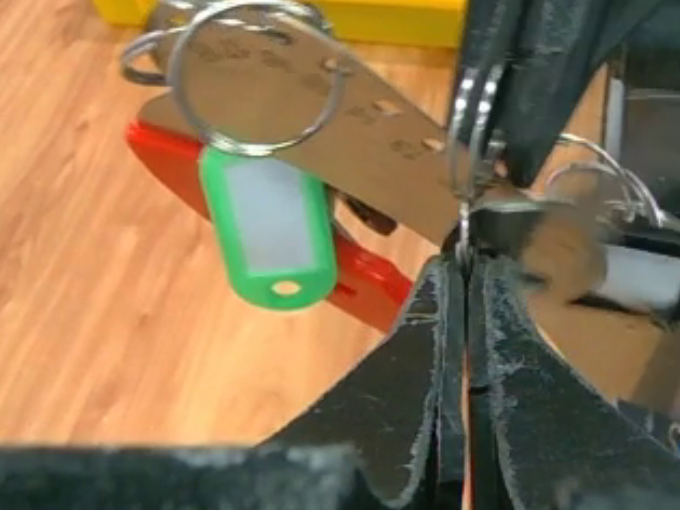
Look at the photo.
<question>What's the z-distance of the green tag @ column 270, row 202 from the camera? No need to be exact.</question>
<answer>About 14 centimeters</answer>
